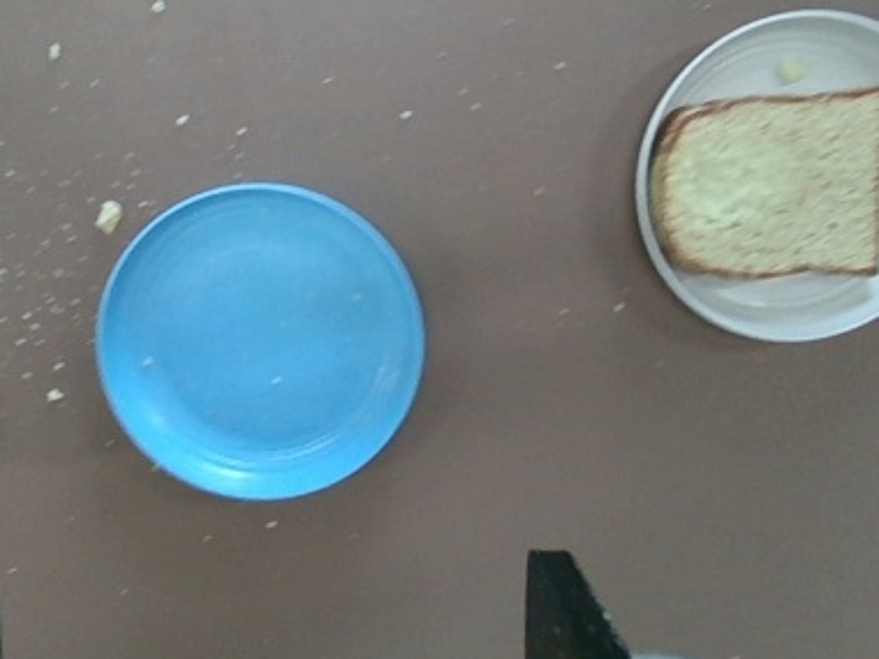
Say how far the bread slice located at column 764, row 186 is from the blue plate located at column 260, row 315.
(a) 6 in
(b) 4 in
(c) 12 in
(d) 8 in
(c)
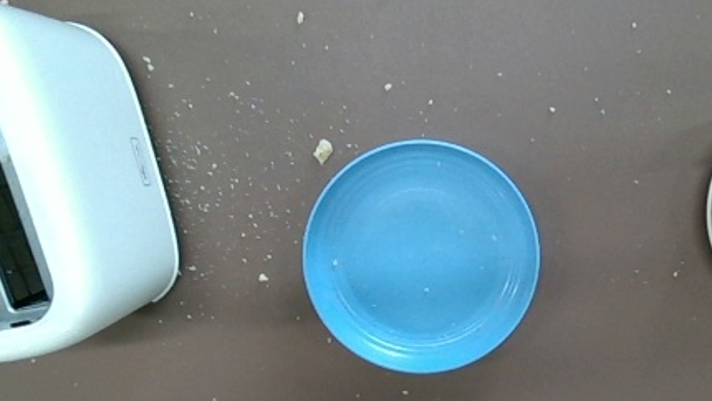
Say how far the blue plate located at column 419, row 236 is from the toaster located at column 19, row 103.
(a) 12 in
(b) 43 in
(c) 18 in
(d) 28 in
(a)
